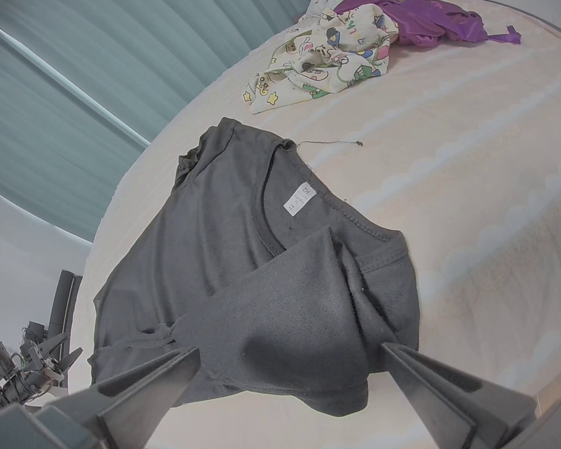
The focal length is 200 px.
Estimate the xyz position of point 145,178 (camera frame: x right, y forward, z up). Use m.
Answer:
(-0.489, 0.637, 0.178)

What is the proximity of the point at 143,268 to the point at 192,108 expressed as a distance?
86.3 centimetres

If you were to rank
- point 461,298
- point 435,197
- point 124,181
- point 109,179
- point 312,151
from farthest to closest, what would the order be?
point 109,179
point 124,181
point 312,151
point 435,197
point 461,298

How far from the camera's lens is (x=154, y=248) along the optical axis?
0.29 meters

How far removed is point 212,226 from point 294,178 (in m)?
0.11

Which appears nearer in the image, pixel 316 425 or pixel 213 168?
pixel 316 425

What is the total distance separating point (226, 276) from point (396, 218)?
0.15 meters

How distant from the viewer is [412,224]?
12.1cm

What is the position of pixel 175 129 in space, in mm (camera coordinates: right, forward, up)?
(-464, 786, 430)

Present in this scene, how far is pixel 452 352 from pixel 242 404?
0.15 m

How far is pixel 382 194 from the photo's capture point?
0.474 ft

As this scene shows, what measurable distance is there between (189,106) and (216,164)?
0.93 meters

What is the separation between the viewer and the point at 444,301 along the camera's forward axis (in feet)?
0.29

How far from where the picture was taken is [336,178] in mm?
176

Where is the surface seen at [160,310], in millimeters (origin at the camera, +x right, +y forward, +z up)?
(-150, 208, -103)

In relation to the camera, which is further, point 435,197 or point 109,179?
point 109,179

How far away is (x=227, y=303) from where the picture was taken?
0.13 m

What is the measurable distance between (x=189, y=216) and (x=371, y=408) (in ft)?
0.97

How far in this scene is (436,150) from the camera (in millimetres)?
136

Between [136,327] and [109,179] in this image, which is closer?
[136,327]

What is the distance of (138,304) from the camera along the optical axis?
0.25 meters

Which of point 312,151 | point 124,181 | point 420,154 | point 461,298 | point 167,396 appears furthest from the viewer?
point 124,181

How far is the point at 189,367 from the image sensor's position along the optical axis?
7.3cm
